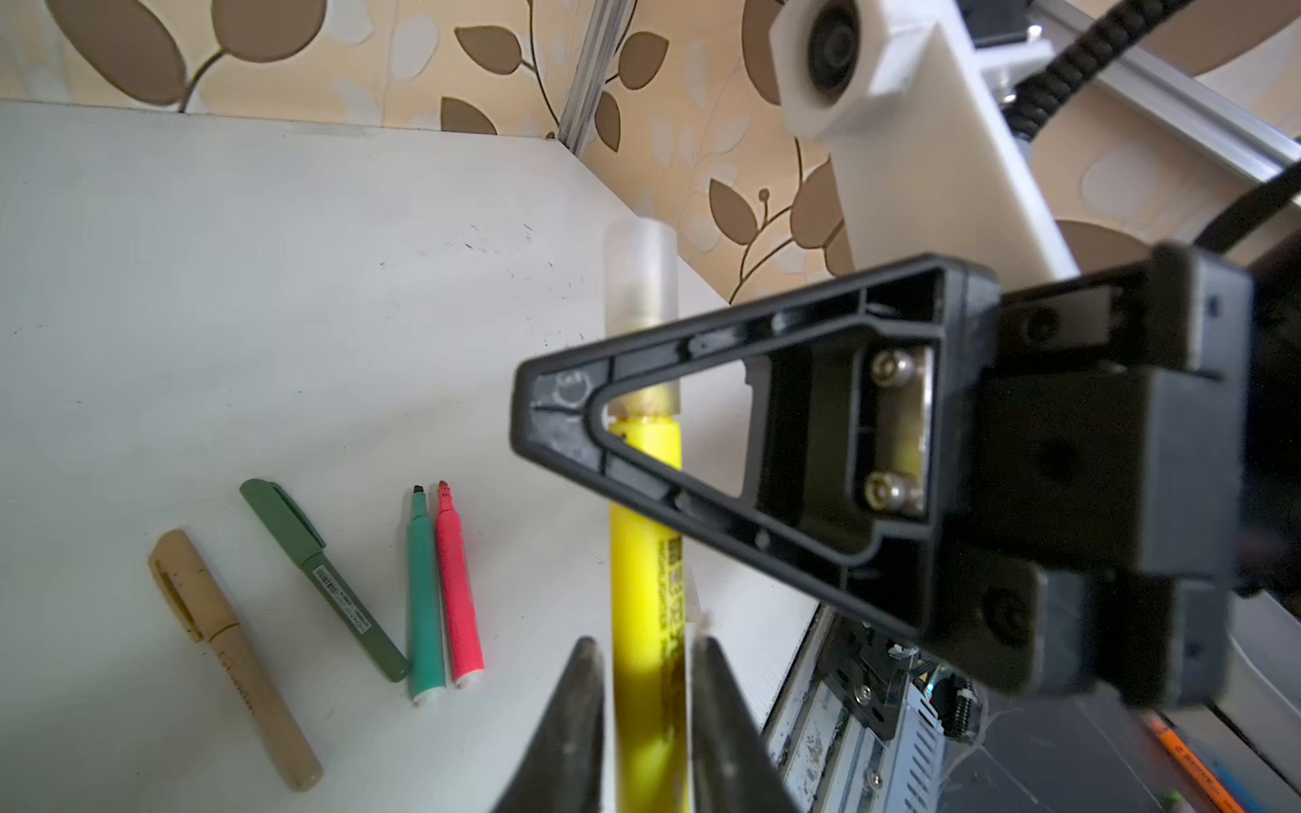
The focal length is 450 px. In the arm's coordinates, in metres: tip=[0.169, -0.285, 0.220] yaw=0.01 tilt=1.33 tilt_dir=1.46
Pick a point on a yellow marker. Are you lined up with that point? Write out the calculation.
Yellow marker: at (644, 577)
Where the gripper would land, going straight down: (649, 661)
Gap right in the image ≈ -0.010 m
Gap up in the image ≈ 0.007 m
Image right, in the arm's axes = (cos(yaw), sin(yaw)) = (cos(0.01), sin(0.01)) = (1.000, 0.010)
Image up, in the arm's axes = (-sin(yaw), cos(yaw)) = (-0.010, 1.000)
Move = gap right · image right + gap up · image up = -0.010 · (1.000, 0.010) + 0.007 · (-0.010, 1.000) = (-0.010, 0.007) m
New position = tip + move = (0.169, -0.285) + (-0.010, 0.007) = (0.159, -0.278) m
Length of the move = √((-0.010)² + 0.007²) = 0.012 m
Lined up (within 0.02 m)? 0.012 < 0.02, so yes
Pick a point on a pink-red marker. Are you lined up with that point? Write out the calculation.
Pink-red marker: at (457, 597)
Where the gripper would land, going straight down: (649, 661)
Gap right in the image ≈ -0.031 m
Gap up in the image ≈ 0.089 m
Image right, in the arm's axes = (cos(yaw), sin(yaw)) = (cos(0.01), sin(0.01)) = (1.000, 0.010)
Image up, in the arm's axes = (-sin(yaw), cos(yaw)) = (-0.010, 1.000)
Move = gap right · image right + gap up · image up = -0.031 · (1.000, 0.010) + 0.089 · (-0.010, 1.000) = (-0.032, 0.089) m
New position = tip + move = (0.169, -0.285) + (-0.032, 0.089) = (0.137, -0.196) m
Length of the move = √((-0.032)² + 0.089²) = 0.095 m
Lined up (within 0.02 m)? 0.095 ≥ 0.02, so no
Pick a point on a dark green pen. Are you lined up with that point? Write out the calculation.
Dark green pen: at (323, 577)
Where the gripper would land, going straight down: (649, 661)
Gap right in the image ≈ -0.100 m
Gap up in the image ≈ 0.086 m
Image right, in the arm's axes = (cos(yaw), sin(yaw)) = (cos(0.01), sin(0.01)) = (1.000, 0.010)
Image up, in the arm's axes = (-sin(yaw), cos(yaw)) = (-0.010, 1.000)
Move = gap right · image right + gap up · image up = -0.100 · (1.000, 0.010) + 0.086 · (-0.010, 1.000) = (-0.101, 0.085) m
New position = tip + move = (0.169, -0.285) + (-0.101, 0.085) = (0.068, -0.200) m
Length of the move = √((-0.101)² + 0.085²) = 0.132 m
Lined up (within 0.02 m)? 0.132 ≥ 0.02, so no
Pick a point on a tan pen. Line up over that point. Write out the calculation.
Tan pen: at (232, 654)
Where the gripper would land, going straight down: (649, 661)
Gap right in the image ≈ -0.120 m
Gap up in the image ≈ 0.047 m
Image right, in the arm's axes = (cos(yaw), sin(yaw)) = (cos(0.01), sin(0.01)) = (1.000, 0.010)
Image up, in the arm's axes = (-sin(yaw), cos(yaw)) = (-0.010, 1.000)
Move = gap right · image right + gap up · image up = -0.120 · (1.000, 0.010) + 0.047 · (-0.010, 1.000) = (-0.120, 0.046) m
New position = tip + move = (0.169, -0.285) + (-0.120, 0.046) = (0.049, -0.239) m
Length of the move = √((-0.120)² + 0.046²) = 0.129 m
Already lined up (within 0.02 m)? 0.129 ≥ 0.02, so no
